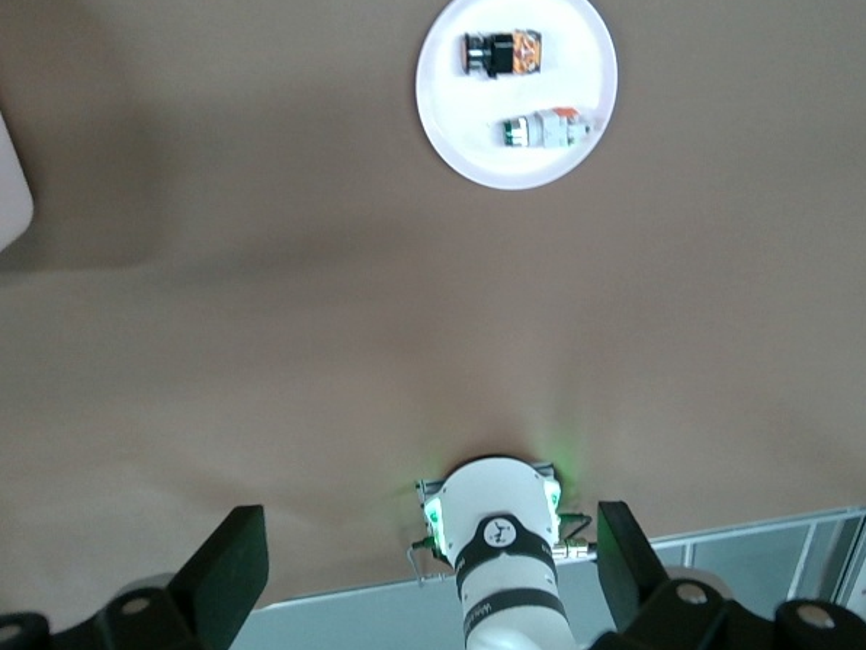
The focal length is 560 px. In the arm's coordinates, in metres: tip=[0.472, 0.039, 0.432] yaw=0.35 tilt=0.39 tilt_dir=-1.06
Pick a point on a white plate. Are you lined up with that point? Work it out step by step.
White plate: pixel (462, 106)
Going straight down, the gripper lands at: (420, 157)
Offset right in the picture ≈ 0.041 m
Offset up in the picture ≈ 0.047 m
Picture right, in the arm's axes = (cos(yaw), sin(yaw)) = (cos(0.35), sin(0.35)) = (0.939, 0.343)
Picture up, in the arm's axes = (-sin(yaw), cos(yaw)) = (-0.343, 0.939)
Move = offset right · picture right + offset up · picture up = 0.041 · (0.939, 0.343) + 0.047 · (-0.343, 0.939) = (0.022, 0.058) m
Target = tip + move = (0.472, 0.039) + (0.022, 0.058) = (0.494, 0.097) m
Distance to move = √(0.022² + 0.058²) = 0.062 m
Lined up (within 0.02 m)? 0.062 ≥ 0.02, so no
